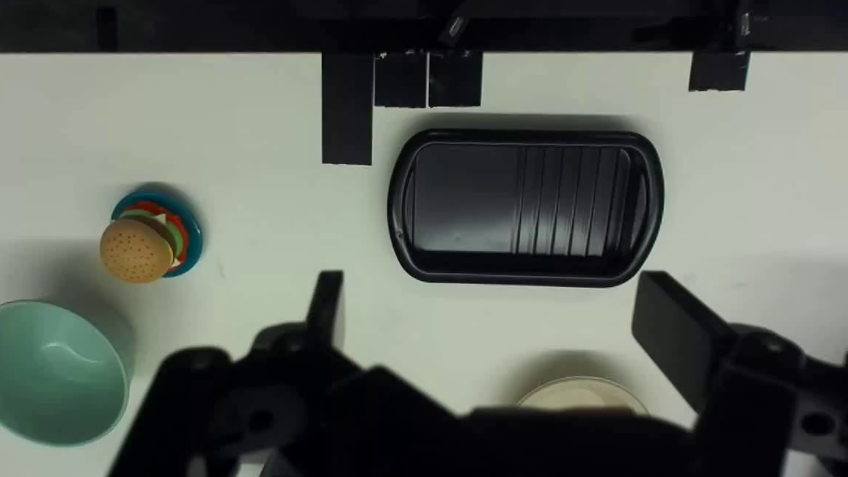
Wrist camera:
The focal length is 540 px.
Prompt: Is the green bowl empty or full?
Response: Empty

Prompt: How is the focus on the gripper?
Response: Dark and slightly blurry

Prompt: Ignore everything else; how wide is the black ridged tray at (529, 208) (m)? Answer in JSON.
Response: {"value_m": 0.152}

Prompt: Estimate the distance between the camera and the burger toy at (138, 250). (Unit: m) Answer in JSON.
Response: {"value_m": 0.517}

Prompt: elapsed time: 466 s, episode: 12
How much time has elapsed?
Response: 466 s

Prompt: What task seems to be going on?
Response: A gripper is hovering over a table, seemingly to pick up or move one of the items.

